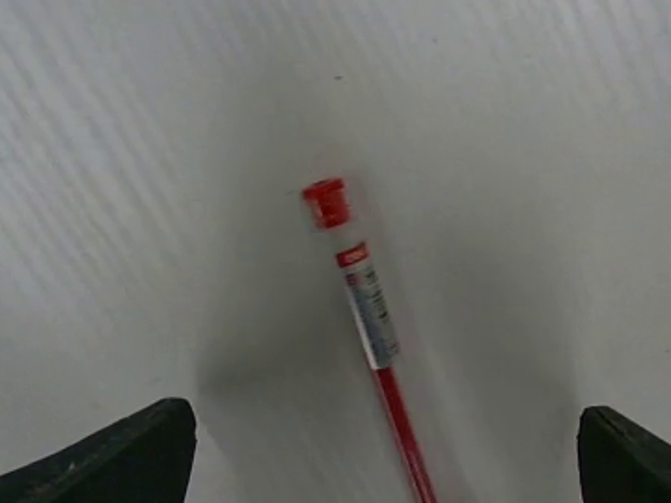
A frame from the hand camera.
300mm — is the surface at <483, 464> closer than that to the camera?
yes
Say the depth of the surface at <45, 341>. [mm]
154
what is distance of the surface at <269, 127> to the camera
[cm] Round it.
14
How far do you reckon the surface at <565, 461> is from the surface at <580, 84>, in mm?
80
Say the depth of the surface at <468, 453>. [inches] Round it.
6
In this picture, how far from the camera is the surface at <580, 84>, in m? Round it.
0.13
